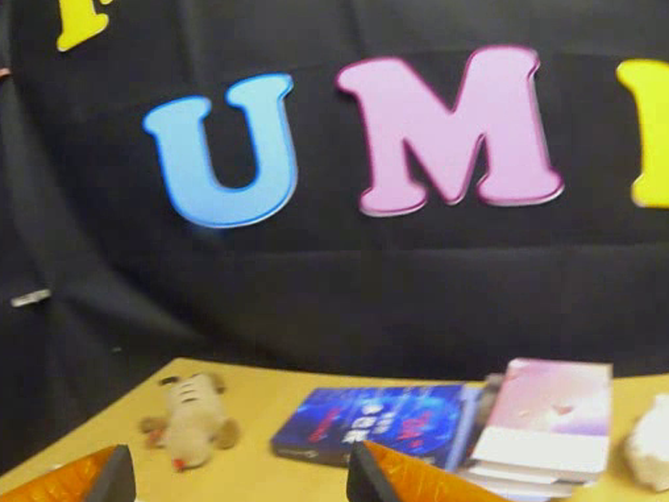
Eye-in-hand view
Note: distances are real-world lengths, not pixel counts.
The distance separating point column 17, row 422 and point column 296, row 78 is roughly 1177 millimetres.
Looking through the camera, point column 210, row 492 is about 496 millimetres away.
Point column 78, row 232 has a depth from the camera of 1049 millimetres.
The 3D distance between point column 129, row 98 and point column 78, row 232 comes to 458 millimetres.
The estimated depth of point column 17, row 422 from the camera is 822 millimetres.
The distance between the lens and point column 3, row 103 is 974 millimetres.
